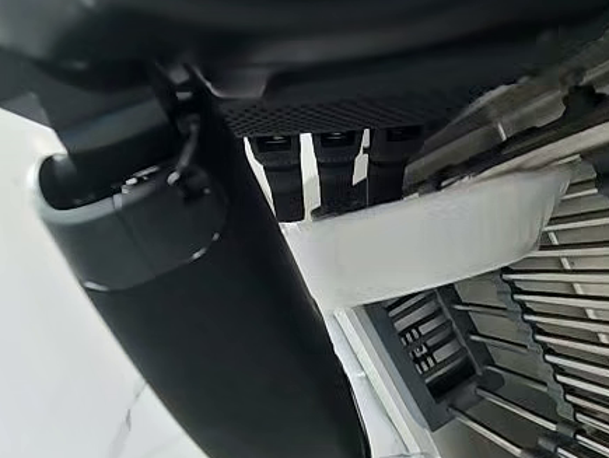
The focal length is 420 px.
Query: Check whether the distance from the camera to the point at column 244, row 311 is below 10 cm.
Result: yes
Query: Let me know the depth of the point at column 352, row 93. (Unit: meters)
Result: It's about 0.066 m away.
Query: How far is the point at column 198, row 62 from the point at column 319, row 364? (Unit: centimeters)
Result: About 5.1 cm, straight-line.
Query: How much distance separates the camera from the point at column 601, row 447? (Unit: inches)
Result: Its depth is about 9.9 in.
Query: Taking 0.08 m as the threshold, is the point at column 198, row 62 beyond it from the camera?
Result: no
